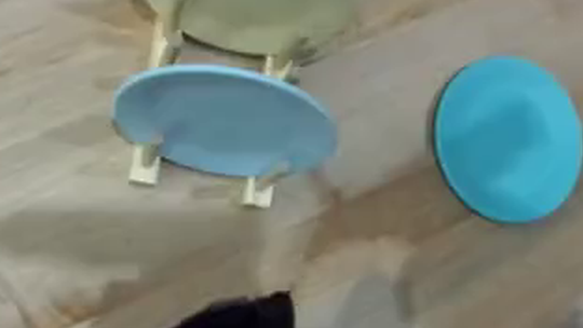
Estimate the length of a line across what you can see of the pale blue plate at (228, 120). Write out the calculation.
True span ≈ 11.0 cm
Edge pixels: (115, 106), (336, 136)
Apparent span = √((336 − 115)² + (136 − 106)²) = 223 px
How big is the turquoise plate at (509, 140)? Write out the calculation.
True span ≈ 11.4 cm
Edge pixels: (508, 56), (508, 222)
Apparent span = 222 − 56 = 166 px
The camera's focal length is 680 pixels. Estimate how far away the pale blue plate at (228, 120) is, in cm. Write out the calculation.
Depth = focal length × true span / apparent span = 680 × 11.0 / 223 = 33.5 cm
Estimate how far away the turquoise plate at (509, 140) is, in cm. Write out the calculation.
Depth = focal length × true span / apparent span = 680 × 11.4 / 166 = 46.7 cm
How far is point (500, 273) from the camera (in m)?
0.462
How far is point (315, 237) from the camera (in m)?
0.426
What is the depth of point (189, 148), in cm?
37.6
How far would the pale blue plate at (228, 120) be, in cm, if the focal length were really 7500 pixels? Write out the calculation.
Depth = focal length × true span / apparent span = 7500 × 11.0 / 223 = 370.0 cm
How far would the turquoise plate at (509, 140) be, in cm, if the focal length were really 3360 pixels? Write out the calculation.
Depth = focal length × true span / apparent span = 3360 × 11.4 / 166 = 230.7 cm
